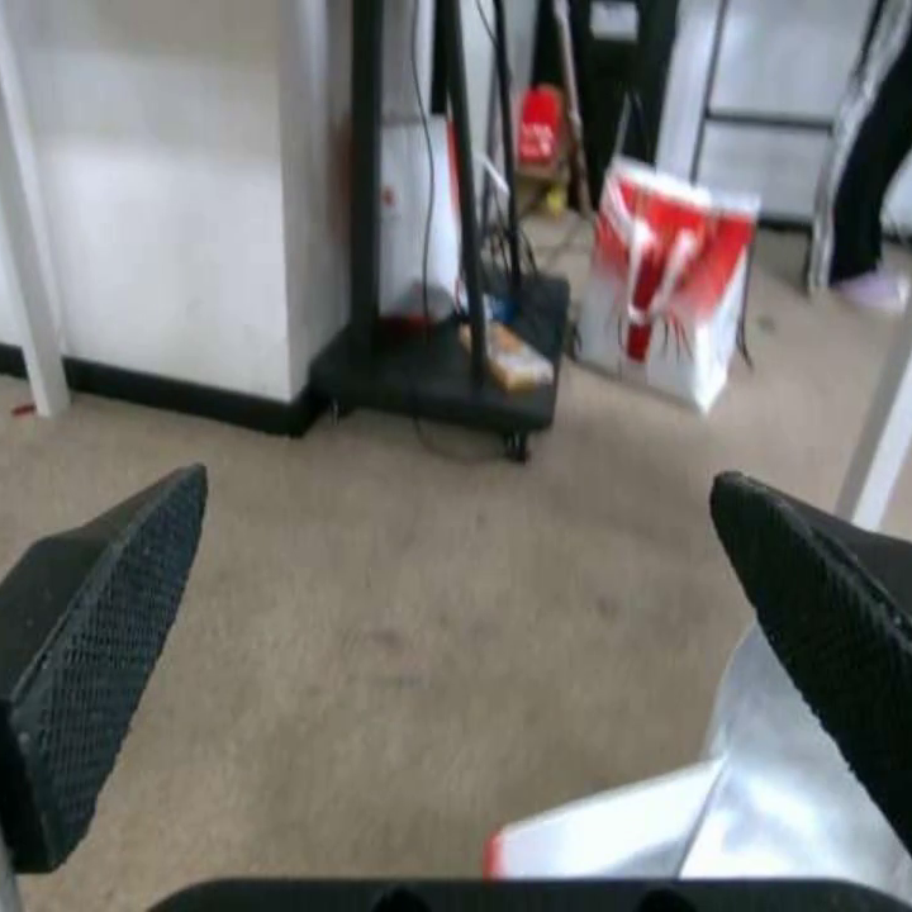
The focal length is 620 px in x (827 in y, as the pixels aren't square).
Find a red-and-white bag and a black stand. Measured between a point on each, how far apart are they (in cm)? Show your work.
Red-and-white bag: pixel (669, 257), depth ≈ 114.4 cm
Black stand: pixel (424, 375), depth ≈ 106.5 cm
Difference across the image ≈ 49.1 cm
Depth difference = 114.4 − 106.5 = 7.9 cm
Total distance = √(difference across the image² + depth difference²) = √(49.1² + 7.9²) = 49.7 cm
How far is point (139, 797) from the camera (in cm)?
53.8
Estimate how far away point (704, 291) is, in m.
1.123
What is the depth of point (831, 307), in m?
1.757
